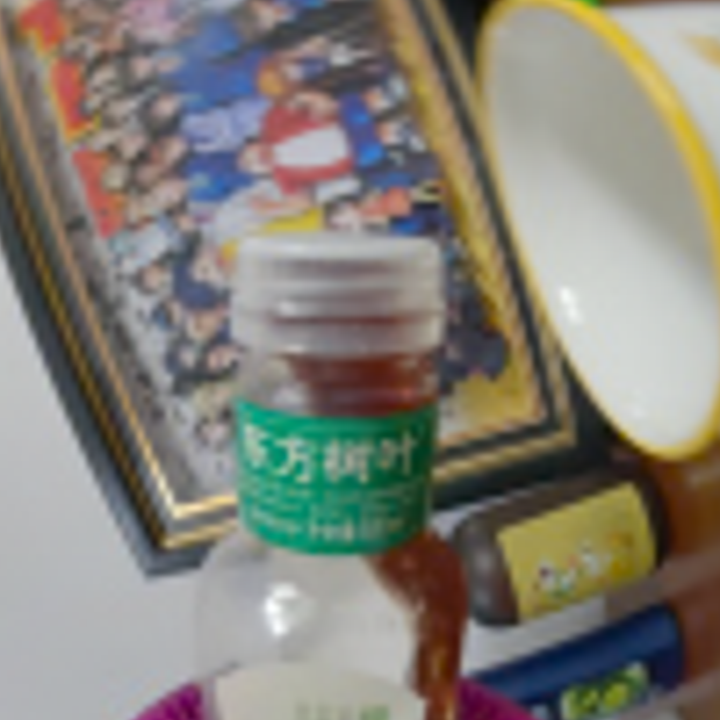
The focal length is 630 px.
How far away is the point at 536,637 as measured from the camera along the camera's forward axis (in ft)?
1.521

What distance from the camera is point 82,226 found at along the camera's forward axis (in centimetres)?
39.2

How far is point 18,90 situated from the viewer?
1.202 ft

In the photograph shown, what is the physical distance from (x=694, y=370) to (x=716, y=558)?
8.33 inches

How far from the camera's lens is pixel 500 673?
348mm

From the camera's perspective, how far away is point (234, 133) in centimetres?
36.0

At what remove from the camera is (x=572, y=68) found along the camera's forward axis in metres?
0.126

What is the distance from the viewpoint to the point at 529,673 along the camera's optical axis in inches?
13.43

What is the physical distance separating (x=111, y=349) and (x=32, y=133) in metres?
0.167

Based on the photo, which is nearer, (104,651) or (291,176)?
(291,176)

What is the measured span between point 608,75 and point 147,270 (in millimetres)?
333

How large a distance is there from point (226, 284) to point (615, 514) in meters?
0.268

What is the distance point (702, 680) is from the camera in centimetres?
31.1

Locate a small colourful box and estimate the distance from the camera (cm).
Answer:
(579, 565), 31.8 cm

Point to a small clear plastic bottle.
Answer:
(342, 644)

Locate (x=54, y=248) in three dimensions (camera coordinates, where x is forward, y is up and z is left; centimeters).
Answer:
(39.0, 8.1, 20.7)

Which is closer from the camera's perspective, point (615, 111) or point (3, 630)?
point (615, 111)

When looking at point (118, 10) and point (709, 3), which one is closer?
point (709, 3)

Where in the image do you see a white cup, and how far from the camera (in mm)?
[716, 212], 78 mm

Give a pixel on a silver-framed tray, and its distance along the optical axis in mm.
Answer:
[54, 140], 378 mm

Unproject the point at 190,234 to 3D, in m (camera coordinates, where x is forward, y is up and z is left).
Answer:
(0.381, 0.081, 0.105)
